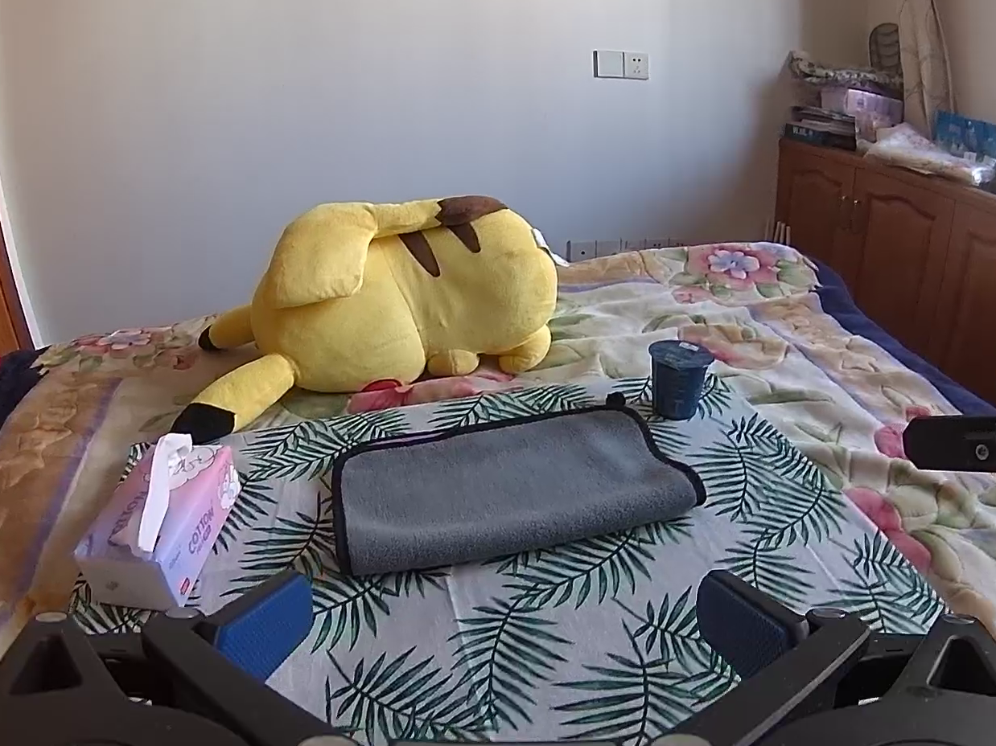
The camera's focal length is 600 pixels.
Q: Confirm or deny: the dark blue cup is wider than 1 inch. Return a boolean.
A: true
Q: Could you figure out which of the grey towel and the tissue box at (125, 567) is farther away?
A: grey towel
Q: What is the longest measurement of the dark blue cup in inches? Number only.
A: 3.2
